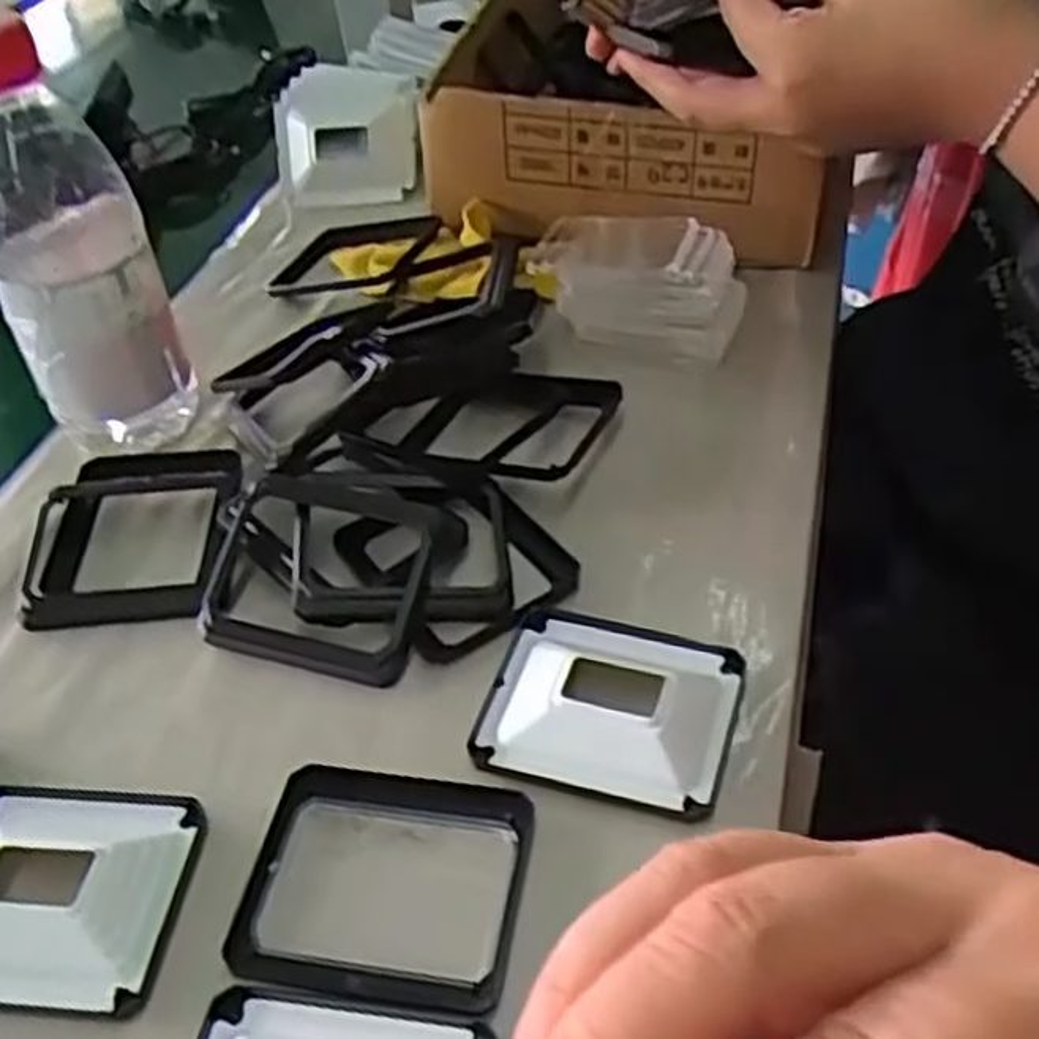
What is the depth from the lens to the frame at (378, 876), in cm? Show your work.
Edges: (252, 870), (515, 917)
Physical span across the line of sight ≈ 7.9 cm
Span in pixels = √((515 - 252)² + (917 - 870)²) = 267 px
Focal length ≈ 1100 px
Distance from the camera = focal length · physical span / span in pixels = 1100 · 7.9 / 267 = 32.5 cm
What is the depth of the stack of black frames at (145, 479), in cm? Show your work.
Edges: (32, 540), (222, 540)
Physical span across the line of sight ≈ 7.5 cm
Span in pixels = 222 - 32 = 190 px
Distance from the camera = focal length · physical span / span in pixels = 1100 · 7.5 / 190 = 43.4 cm
